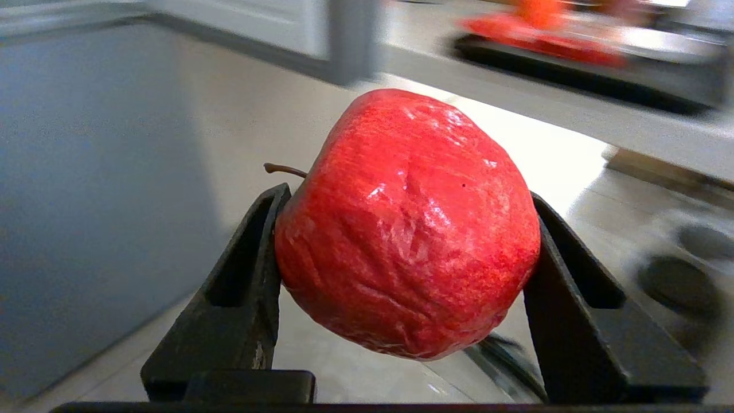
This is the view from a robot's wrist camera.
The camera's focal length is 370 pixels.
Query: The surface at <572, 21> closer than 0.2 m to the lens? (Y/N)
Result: N
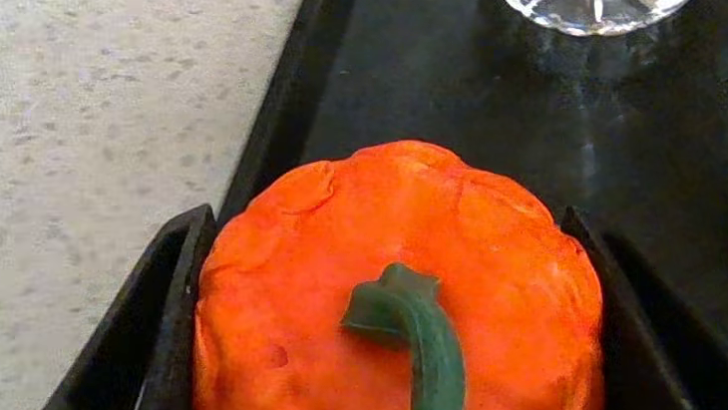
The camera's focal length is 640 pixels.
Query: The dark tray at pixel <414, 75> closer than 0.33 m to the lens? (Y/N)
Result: Y
